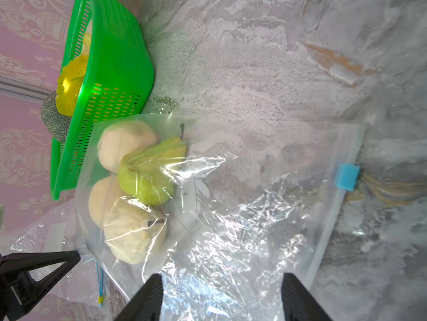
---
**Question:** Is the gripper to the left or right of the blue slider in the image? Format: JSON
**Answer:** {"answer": "left"}

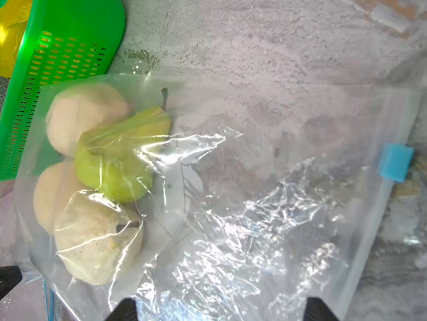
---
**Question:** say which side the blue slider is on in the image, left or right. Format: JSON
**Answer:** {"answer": "right"}

